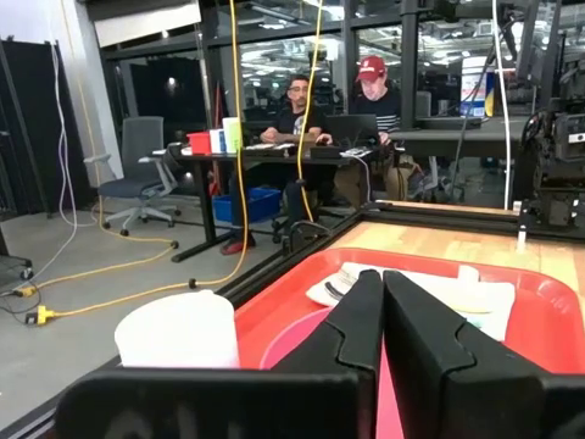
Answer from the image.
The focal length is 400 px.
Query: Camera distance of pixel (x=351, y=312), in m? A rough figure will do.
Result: 0.08 m
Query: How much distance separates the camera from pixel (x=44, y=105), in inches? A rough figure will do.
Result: 160 in
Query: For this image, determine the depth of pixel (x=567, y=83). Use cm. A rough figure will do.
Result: 54 cm
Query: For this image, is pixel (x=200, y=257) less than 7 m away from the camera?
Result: yes
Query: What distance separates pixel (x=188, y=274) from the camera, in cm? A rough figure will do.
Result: 264 cm
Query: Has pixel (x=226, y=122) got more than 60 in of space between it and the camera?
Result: yes
